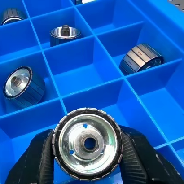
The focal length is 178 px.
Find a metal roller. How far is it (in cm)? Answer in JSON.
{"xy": [87, 144], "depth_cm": 9.7}
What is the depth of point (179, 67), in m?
0.143
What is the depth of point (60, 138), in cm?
9.7
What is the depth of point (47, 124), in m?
0.151
